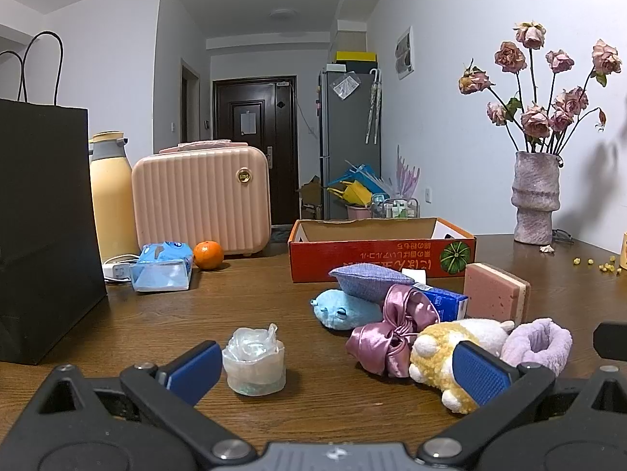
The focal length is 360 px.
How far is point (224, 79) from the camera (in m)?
4.48
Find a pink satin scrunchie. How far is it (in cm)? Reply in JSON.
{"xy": [379, 345], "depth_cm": 32.6}
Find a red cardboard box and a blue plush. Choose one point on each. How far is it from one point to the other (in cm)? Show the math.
Red cardboard box: pixel (430, 244), depth ≈ 60.8 cm
Blue plush: pixel (341, 312), depth ≈ 41.8 cm
Difference in the image plane ≈ 17.6 cm
Depth difference = 60.8 − 41.8 = 19.0 cm
Distance = √(difference in the image plane² + depth difference²) = √(17.6² + 19.0²) = 25.9 cm
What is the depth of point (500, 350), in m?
0.33
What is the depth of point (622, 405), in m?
0.07
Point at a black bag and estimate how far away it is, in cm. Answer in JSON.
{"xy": [26, 260], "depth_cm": 32.2}
